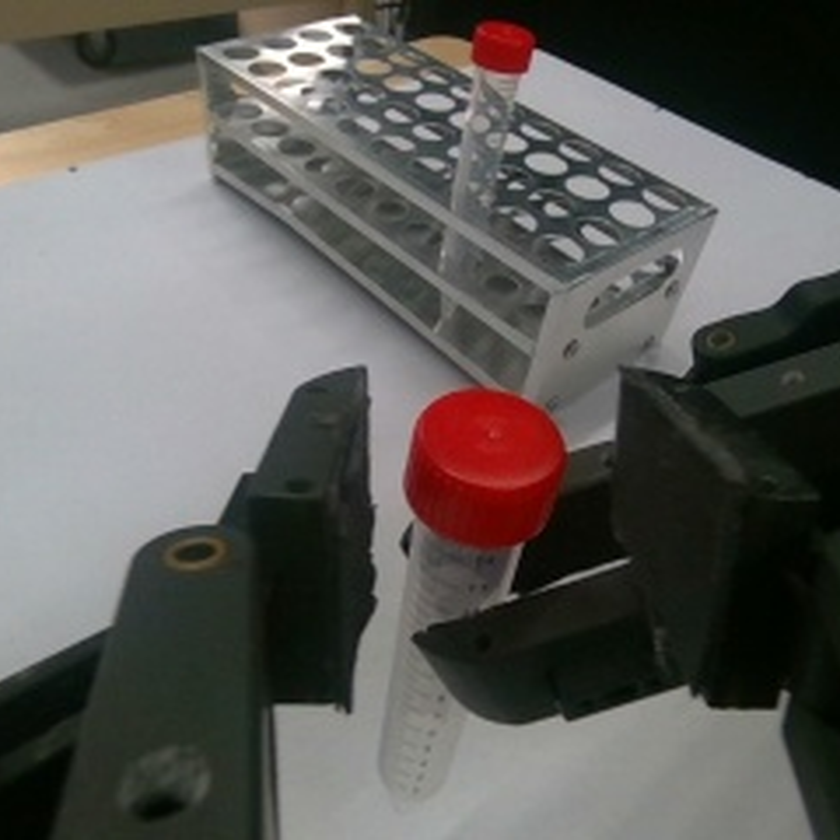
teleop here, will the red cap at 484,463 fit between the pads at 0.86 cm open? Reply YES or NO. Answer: NO.
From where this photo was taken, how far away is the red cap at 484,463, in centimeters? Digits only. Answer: 9.8
